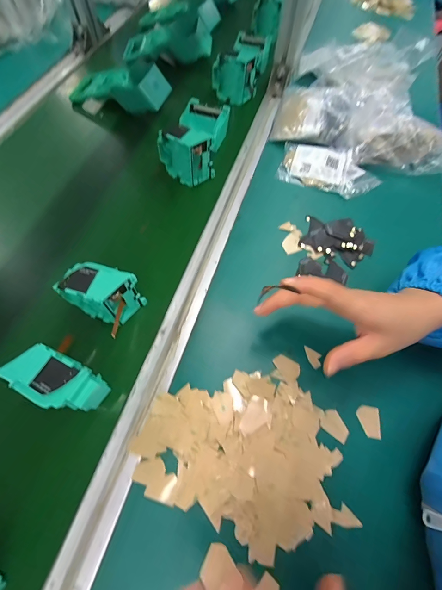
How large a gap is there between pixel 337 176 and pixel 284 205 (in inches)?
4.12

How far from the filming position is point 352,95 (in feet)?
1.650

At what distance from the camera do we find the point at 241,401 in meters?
0.294

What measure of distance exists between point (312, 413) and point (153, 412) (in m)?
0.169

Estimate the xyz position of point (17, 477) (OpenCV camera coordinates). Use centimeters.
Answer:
(-27.0, 24.1, 36.1)

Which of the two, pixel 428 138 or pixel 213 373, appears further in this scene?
pixel 428 138

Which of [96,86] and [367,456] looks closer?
[367,456]

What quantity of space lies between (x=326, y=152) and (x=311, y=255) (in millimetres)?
186

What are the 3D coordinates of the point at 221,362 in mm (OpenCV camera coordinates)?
(0, 78, 321)

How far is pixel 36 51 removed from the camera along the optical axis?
22.68 inches

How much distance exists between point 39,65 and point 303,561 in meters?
0.947

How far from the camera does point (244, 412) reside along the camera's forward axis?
0.289 metres

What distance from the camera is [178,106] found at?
0.574m

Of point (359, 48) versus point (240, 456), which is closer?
point (240, 456)

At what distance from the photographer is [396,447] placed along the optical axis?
0.288 meters

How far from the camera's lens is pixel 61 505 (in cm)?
37.8

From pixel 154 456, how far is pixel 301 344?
201 mm

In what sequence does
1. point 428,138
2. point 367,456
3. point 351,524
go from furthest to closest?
point 428,138 > point 367,456 > point 351,524

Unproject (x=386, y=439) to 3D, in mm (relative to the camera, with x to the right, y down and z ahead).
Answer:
(172, 151, 292)

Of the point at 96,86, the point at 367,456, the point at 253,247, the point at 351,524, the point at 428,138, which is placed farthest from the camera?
the point at 96,86

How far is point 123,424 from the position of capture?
288 mm

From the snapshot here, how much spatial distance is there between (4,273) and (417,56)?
1.048 metres

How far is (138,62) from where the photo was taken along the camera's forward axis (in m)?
0.591
